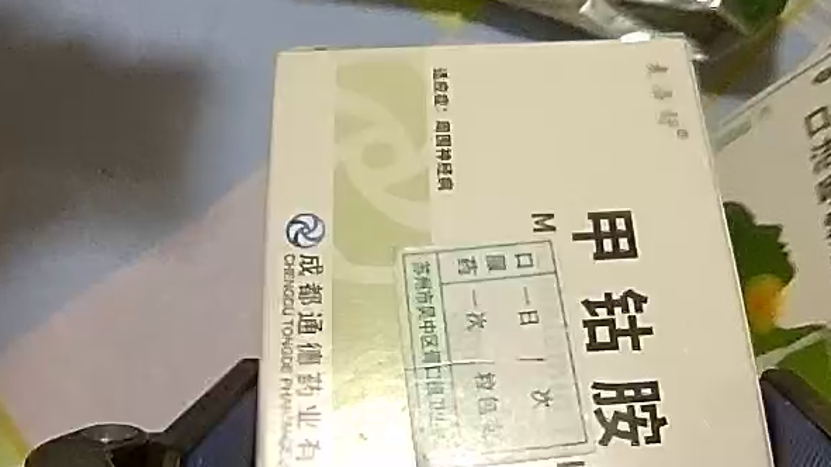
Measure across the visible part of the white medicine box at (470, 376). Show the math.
Physical size ≈ 6.2 cm
Opposite edges: (262, 381), (756, 370)
Apparent size = sqrt((756 - 262)^2 + (381 - 370)^2) = 494 px
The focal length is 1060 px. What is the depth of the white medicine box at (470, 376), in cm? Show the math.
Distance = focal length * physical size / apparent size = 1060 * 6.2 / 494 = 13.3 cm
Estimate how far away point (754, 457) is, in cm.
12.2
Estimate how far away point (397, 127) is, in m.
0.15
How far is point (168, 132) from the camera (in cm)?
29.0
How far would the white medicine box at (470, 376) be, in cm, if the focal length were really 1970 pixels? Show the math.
Distance = focal length * physical size / apparent size = 1970 * 6.2 / 494 = 24.7 cm
